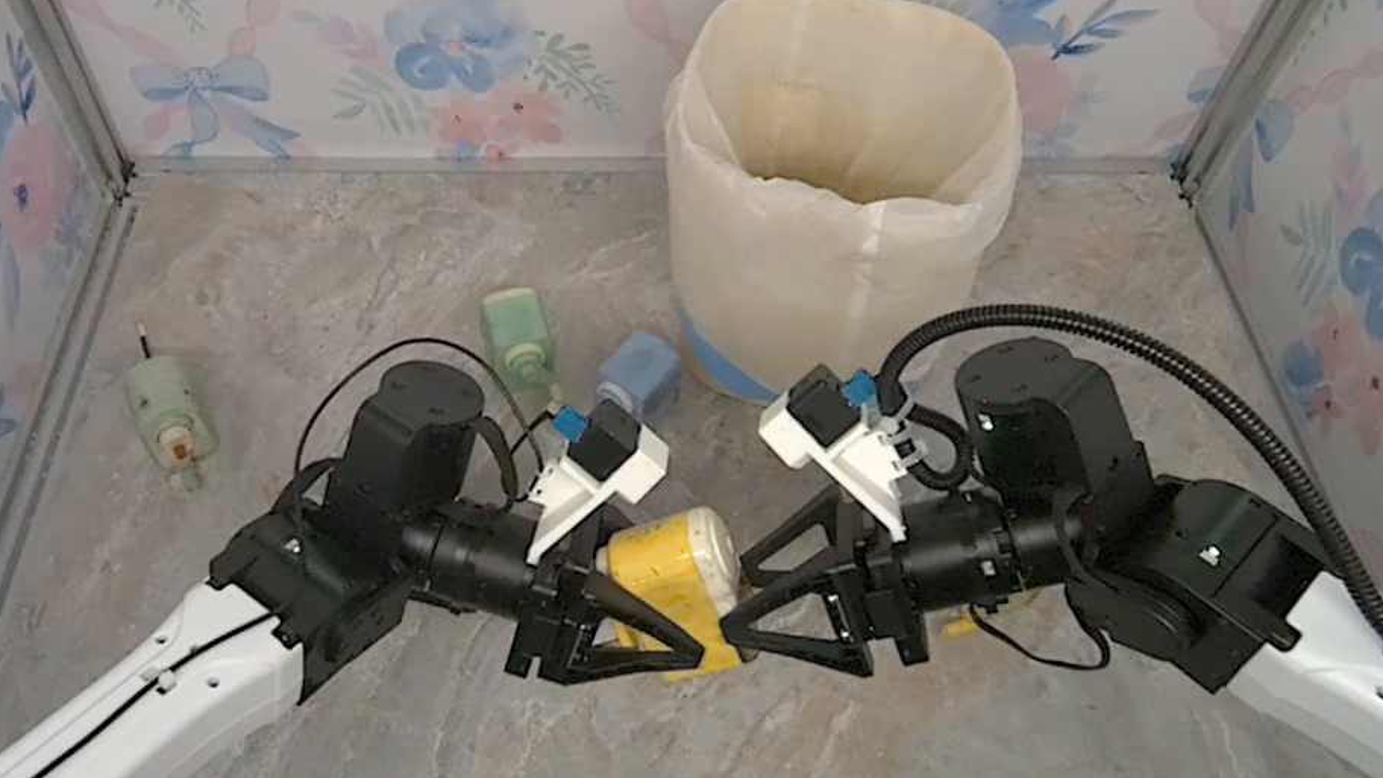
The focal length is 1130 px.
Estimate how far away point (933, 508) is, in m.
0.597
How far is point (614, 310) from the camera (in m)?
1.110
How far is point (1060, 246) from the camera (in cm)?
117.1
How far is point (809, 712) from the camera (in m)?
0.871
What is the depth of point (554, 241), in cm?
117.0
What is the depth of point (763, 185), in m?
0.800
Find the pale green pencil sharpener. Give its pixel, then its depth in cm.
(172, 419), 94.3 cm
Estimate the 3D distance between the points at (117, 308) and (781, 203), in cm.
69.6
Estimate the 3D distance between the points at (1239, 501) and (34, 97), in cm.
107.3
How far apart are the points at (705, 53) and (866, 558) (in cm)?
47.5
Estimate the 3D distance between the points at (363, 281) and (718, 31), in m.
0.440
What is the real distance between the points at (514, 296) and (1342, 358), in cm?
76.3
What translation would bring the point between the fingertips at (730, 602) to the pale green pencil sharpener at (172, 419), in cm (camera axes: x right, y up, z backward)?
-42.7, 6.6, -30.7
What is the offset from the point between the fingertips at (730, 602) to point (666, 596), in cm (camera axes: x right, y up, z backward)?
-3.7, 1.0, 2.5
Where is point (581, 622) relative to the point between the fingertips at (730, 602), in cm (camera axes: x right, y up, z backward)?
-8.3, 0.0, 3.7
